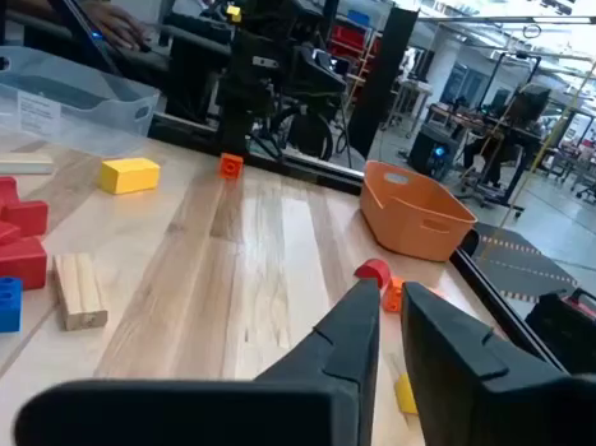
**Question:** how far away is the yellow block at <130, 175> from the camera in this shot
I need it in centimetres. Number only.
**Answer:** 47.5

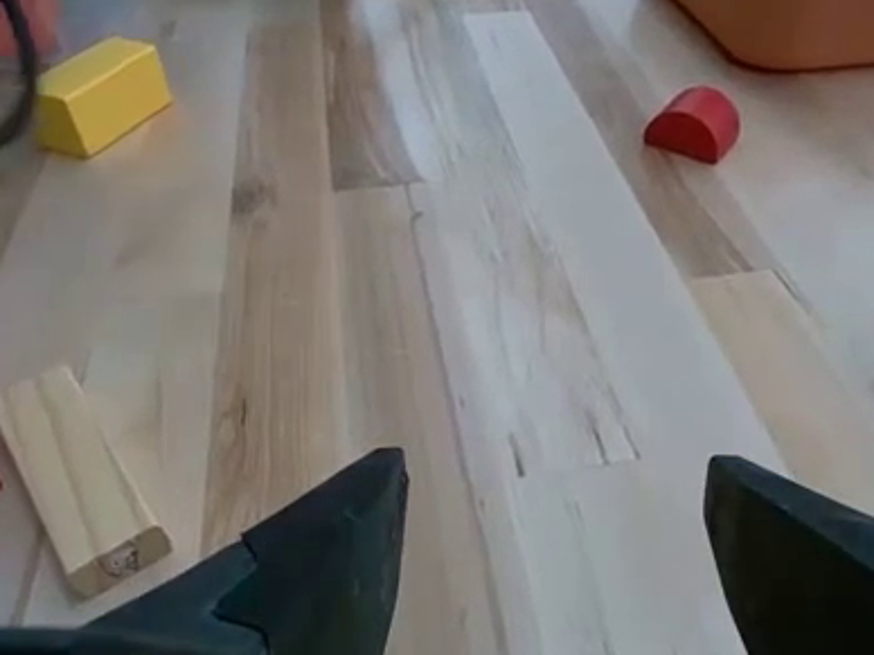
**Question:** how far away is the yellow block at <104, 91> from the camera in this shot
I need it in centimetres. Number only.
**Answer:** 33.6

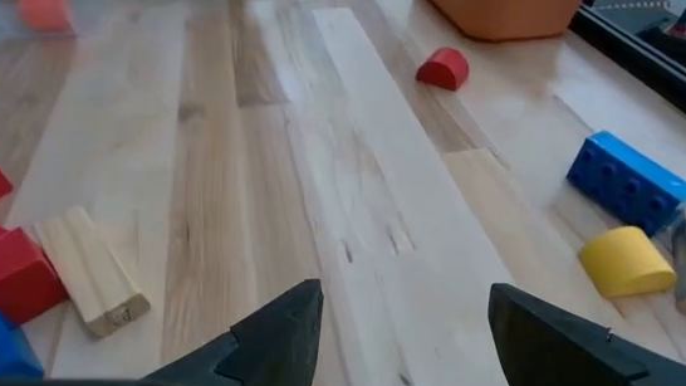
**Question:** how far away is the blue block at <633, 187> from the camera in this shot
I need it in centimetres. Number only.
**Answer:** 23.5

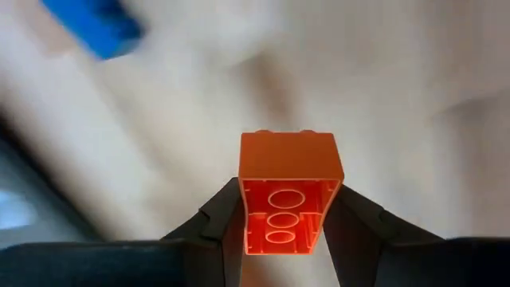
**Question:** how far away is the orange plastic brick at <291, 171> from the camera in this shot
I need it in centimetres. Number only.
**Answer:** 7.5

